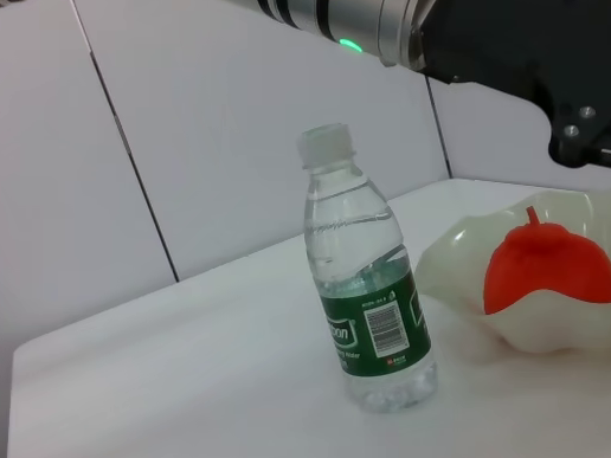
**Compute the depth of the bottle at x=365, y=297 in camera coordinates.**
16.5 inches

**Which one is more in the foreground, the point at x=458, y=272 or the point at x=491, y=5?**
the point at x=491, y=5

**Is the gap between the camera and the point at x=493, y=33 smaller than 21 inches?**
yes

**Depth to the point at x=191, y=284, please.**
33.8 inches

**What's the distance from my viewpoint to the point at x=419, y=169?**
39.1 inches

